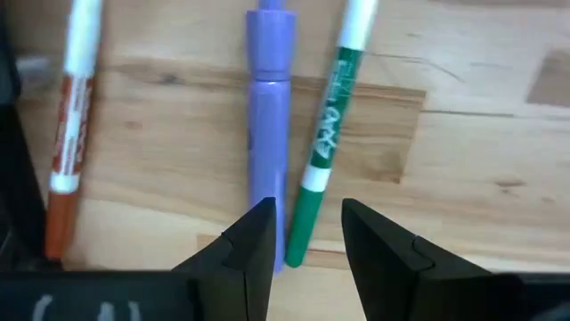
[request] If someone viewed this photo upside down, would the green-and-white marker at (327,139) look lower than the white cap at (359,26) to them?
(a) yes
(b) no
[reply] (b)
[request] If the white cap at (359,26) were pushed sideways until it fit snugly against the purple marker at (270,20), which way would it travel in the photo, left or right?
(a) right
(b) left
[reply] (b)
[request] If the image were mirrored left-to-right, which side would the white cap at (359,26) be on relative to the purple marker at (270,20), left or right?
(a) right
(b) left
[reply] (b)
